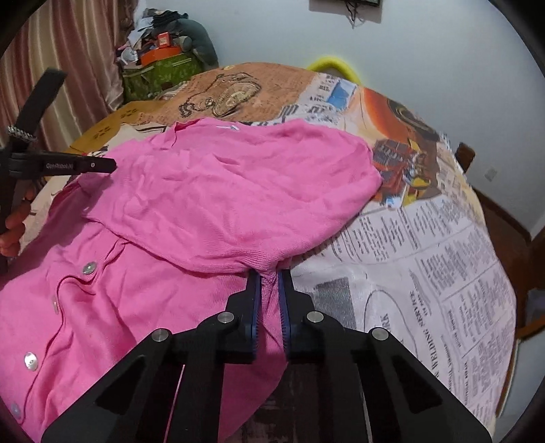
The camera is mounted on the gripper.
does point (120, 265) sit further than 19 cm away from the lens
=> no
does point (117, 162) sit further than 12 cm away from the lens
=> yes
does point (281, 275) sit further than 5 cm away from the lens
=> yes
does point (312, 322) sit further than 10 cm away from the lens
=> no
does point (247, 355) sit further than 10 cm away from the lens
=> no
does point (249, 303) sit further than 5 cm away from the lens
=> yes
